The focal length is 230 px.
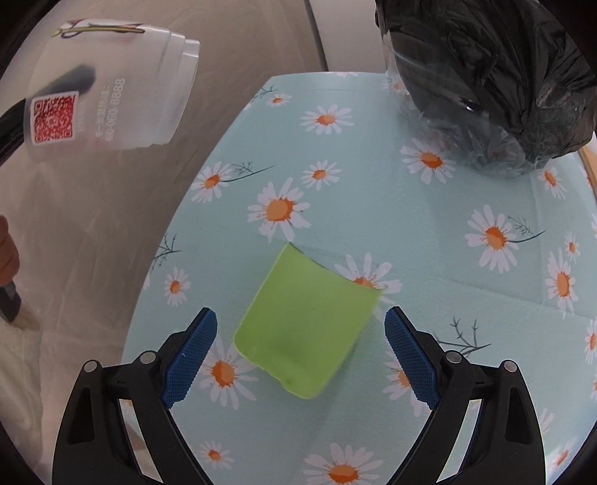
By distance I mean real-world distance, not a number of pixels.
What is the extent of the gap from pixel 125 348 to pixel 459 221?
0.38m

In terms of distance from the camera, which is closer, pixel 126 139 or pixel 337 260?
pixel 126 139

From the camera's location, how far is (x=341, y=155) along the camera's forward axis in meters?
0.22

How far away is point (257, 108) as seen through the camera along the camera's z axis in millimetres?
299

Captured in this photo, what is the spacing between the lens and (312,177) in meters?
0.22

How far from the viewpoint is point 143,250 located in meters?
0.42

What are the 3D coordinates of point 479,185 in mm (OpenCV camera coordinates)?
(177, -61, 165)

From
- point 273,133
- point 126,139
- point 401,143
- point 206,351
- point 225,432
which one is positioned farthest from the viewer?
point 273,133

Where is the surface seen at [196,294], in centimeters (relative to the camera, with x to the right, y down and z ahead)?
(-9.8, 4.4, 20.3)

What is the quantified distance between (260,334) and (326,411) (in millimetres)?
80

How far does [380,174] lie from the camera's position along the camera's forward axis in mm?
198

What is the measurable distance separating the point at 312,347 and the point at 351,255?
0.253ft

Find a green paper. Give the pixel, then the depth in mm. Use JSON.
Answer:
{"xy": [306, 325], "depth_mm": 166}

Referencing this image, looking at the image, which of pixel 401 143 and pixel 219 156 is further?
pixel 219 156

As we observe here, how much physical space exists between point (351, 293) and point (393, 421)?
0.11 m

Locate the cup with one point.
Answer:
(108, 90)

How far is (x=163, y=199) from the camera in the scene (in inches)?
17.42

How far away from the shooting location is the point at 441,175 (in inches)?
7.11

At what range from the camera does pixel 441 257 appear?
15.6 centimetres
